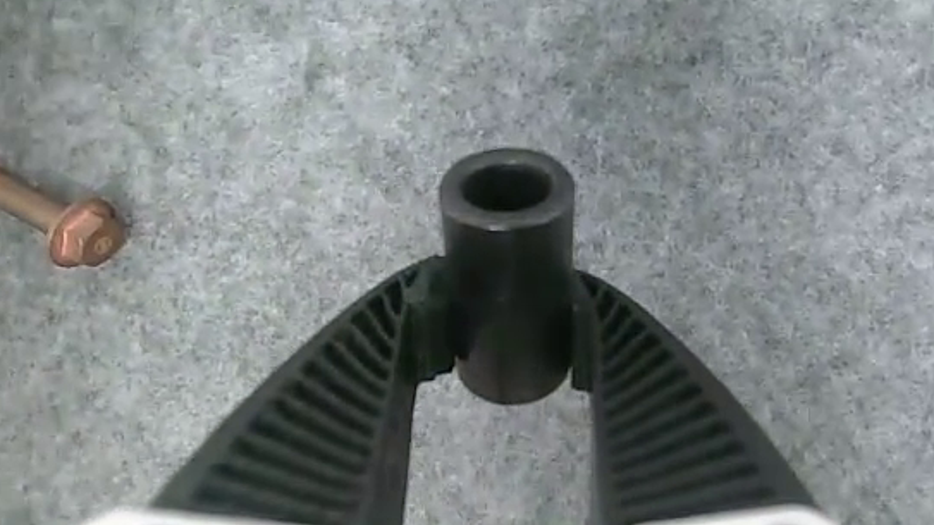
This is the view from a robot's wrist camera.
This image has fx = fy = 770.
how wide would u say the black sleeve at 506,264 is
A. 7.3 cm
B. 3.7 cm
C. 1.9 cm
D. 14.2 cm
C. 1.9 cm
